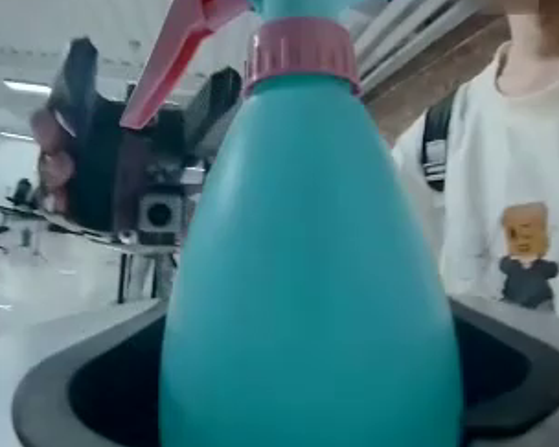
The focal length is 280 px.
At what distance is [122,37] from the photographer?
2.331 m

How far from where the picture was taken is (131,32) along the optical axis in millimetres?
2247

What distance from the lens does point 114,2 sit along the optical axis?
1.785 m

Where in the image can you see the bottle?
(309, 374)

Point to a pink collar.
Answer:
[300,54]

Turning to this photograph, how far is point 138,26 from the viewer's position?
2.158m

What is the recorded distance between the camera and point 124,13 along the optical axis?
1.948 m

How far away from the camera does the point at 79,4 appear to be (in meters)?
1.756
